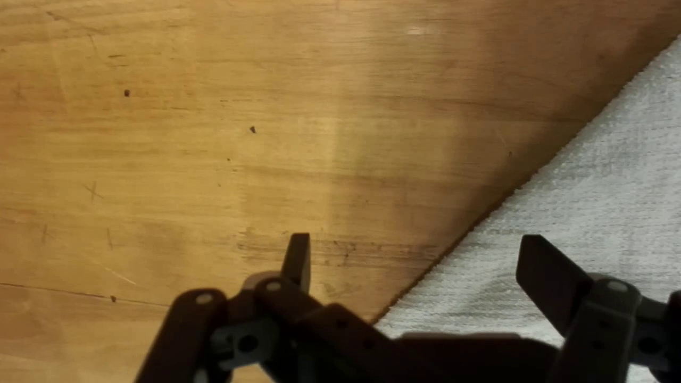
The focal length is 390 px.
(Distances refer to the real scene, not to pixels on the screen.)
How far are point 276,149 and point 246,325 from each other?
15.4cm

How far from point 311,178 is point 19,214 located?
25.1 centimetres

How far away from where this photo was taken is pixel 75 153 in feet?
0.94

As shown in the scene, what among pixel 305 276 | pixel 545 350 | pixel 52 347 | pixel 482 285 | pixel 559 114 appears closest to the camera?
pixel 545 350

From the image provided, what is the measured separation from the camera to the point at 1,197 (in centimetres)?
31.5

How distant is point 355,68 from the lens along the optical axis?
0.735ft

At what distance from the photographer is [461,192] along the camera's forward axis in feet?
0.76

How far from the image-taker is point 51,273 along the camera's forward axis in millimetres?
325

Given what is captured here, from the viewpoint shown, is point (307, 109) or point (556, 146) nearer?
point (556, 146)

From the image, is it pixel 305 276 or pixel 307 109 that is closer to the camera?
pixel 305 276

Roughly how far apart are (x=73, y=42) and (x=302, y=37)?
0.527ft

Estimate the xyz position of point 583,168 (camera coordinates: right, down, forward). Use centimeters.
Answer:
(12.9, -1.3, 20.9)

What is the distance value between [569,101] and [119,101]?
27.7 centimetres

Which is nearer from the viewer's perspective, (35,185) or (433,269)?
(433,269)

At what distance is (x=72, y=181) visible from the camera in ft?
0.96

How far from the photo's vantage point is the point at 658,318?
110 mm

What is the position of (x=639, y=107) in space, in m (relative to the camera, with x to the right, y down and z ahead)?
(0.149, -0.044, 0.196)

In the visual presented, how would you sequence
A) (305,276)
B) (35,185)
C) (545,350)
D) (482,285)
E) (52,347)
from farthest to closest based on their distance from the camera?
1. (52,347)
2. (35,185)
3. (482,285)
4. (305,276)
5. (545,350)

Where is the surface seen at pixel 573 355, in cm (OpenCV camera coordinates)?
(4.7, 3.3, 8.0)

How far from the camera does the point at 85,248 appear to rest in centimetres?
30.9

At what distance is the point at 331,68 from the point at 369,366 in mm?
184

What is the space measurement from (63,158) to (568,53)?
0.34 metres

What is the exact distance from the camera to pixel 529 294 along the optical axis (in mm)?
151
